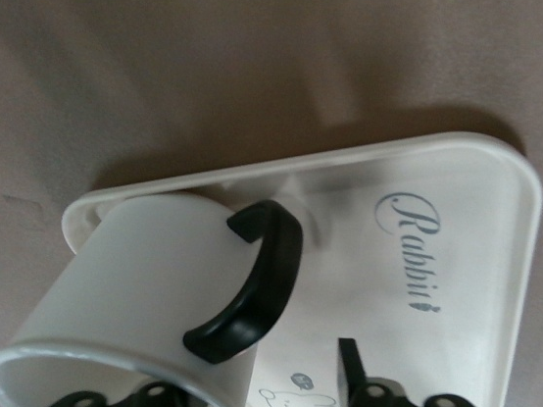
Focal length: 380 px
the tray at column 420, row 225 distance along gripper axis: 1.3 centimeters.
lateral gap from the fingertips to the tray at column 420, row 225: 6.5 centimeters to the right.
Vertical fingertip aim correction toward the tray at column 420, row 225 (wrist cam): Up.
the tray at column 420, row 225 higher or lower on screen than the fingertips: Higher.
